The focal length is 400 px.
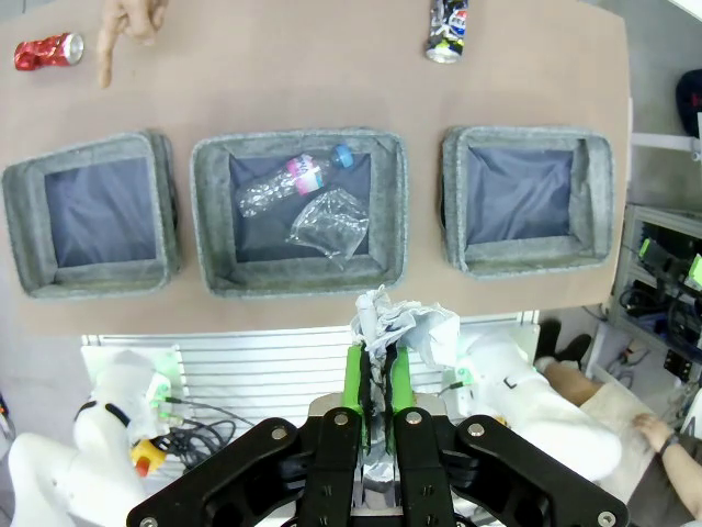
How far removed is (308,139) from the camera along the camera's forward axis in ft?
1.786

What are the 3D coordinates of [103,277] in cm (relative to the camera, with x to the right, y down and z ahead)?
(-41.3, 1.2, 56.5)

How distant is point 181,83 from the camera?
19.93 inches

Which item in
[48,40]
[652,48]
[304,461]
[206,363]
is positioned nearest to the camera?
[304,461]

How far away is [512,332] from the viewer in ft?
2.844

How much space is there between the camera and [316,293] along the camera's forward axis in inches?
21.78

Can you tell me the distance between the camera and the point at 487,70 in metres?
0.557

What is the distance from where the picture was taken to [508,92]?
571 mm

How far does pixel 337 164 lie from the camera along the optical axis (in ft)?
1.797

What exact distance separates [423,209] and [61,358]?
1.886 m

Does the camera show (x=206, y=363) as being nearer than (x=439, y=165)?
No

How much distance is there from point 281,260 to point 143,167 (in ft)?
0.856

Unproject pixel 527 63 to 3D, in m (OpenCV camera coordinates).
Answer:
(0.286, -0.344, 0.558)

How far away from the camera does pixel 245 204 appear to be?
0.521 meters

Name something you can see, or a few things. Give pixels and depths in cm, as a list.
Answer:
- crumpled white paper (408,328): 13.5 cm

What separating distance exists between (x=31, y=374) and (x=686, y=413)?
14.505 feet

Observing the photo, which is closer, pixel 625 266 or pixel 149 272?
pixel 149 272

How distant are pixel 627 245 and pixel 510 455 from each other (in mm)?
1980
